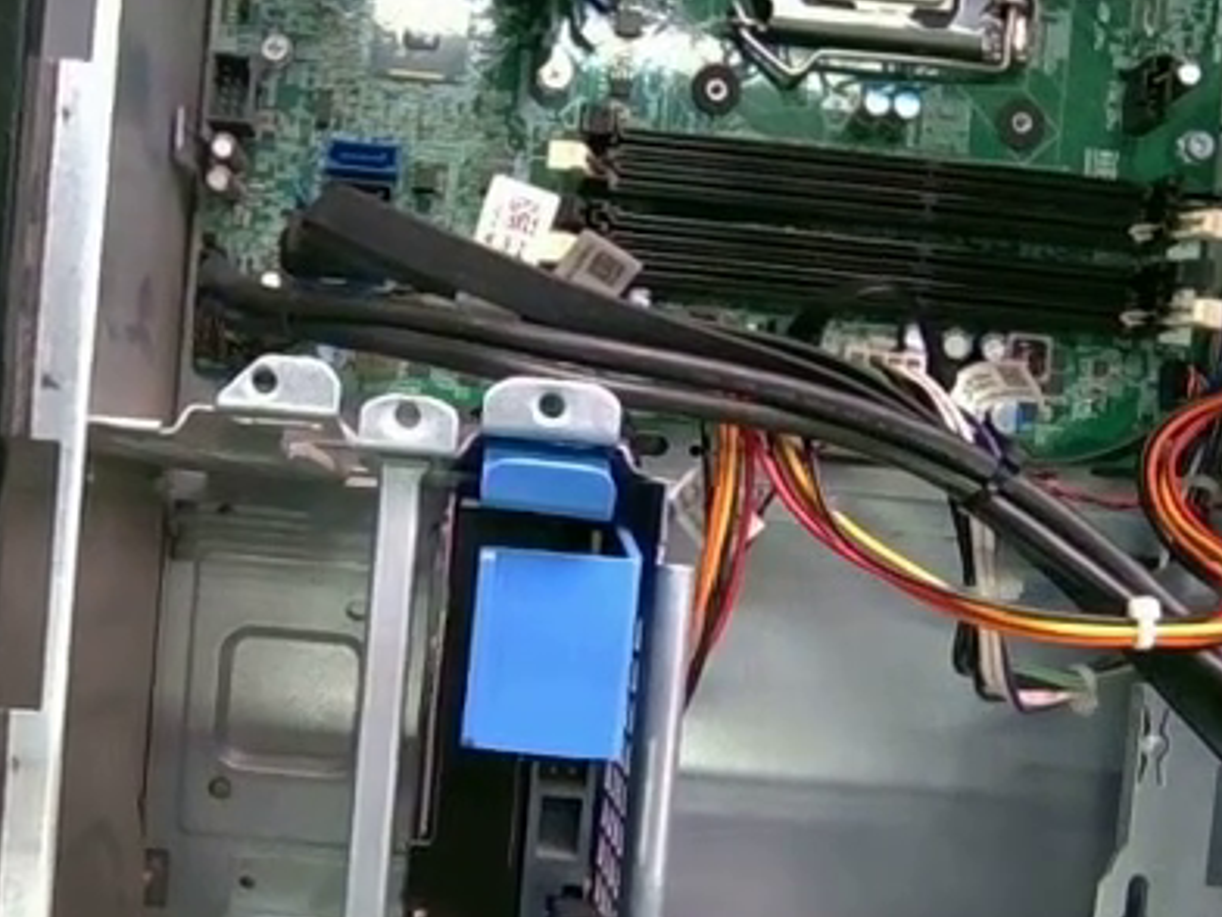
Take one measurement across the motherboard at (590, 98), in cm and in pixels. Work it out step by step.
Physical span ≈ 24.1 cm
Edges: (211, 73), (1215, 140)
Apparent span = √((1215 - 211)² + (140 - 73)²) = 1006 px
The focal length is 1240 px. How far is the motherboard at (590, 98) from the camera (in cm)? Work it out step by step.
Depth = focal length · physical span / apparent span = 1240 · 24.1 / 1006 = 29.7 cm
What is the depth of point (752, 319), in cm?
29.1
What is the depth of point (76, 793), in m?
0.239
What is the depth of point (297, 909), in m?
0.310
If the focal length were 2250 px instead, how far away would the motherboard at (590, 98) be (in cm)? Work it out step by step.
Depth = focal length · physical span / apparent span = 2250 · 24.1 / 1006 = 53.9 cm
